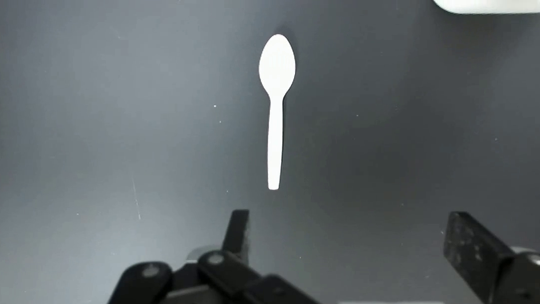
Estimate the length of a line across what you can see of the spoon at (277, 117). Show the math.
True size ~ 14.7 cm
Edges: (277, 34), (277, 189)
Apparent size = 189 - 34 = 155 px
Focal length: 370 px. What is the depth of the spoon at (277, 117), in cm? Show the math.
Depth = focal length * true size / apparent size = 370 * 14.7 / 155 = 35.1 cm
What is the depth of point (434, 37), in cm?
33.3
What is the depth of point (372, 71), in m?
0.340
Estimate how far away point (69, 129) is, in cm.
33.9
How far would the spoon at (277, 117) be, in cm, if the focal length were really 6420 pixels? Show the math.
Depth = focal length * true size / apparent size = 6420 * 14.7 / 155 = 608.9 cm
